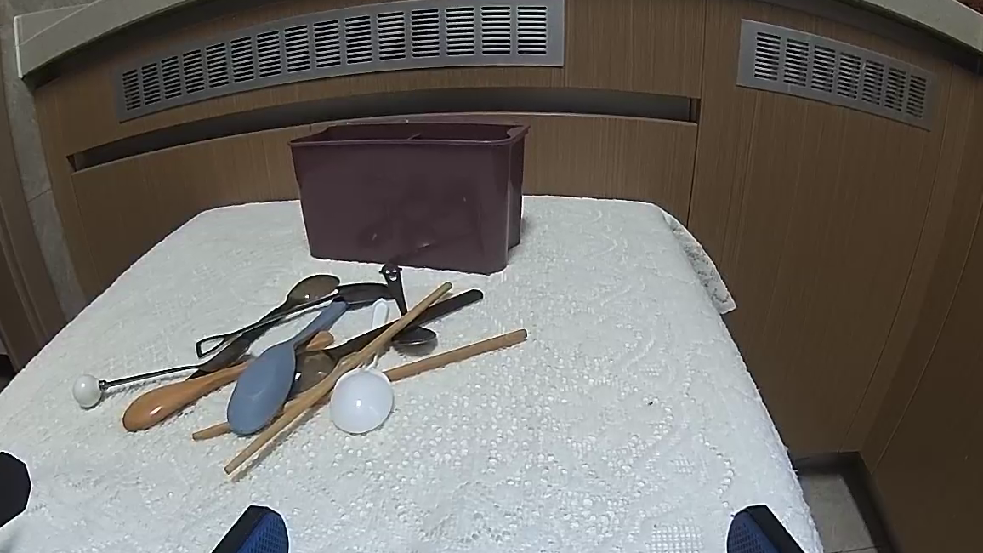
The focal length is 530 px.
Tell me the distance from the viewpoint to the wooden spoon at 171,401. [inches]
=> I'd estimate 10 in.
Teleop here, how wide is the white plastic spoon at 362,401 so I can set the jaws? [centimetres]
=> Around 4 cm, I'd say.
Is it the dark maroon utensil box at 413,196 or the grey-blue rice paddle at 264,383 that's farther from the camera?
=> That would be the dark maroon utensil box.
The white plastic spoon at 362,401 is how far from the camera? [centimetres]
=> Its depth is about 27 cm.
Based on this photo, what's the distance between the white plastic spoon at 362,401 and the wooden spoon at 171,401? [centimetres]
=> It comes to 12 cm.
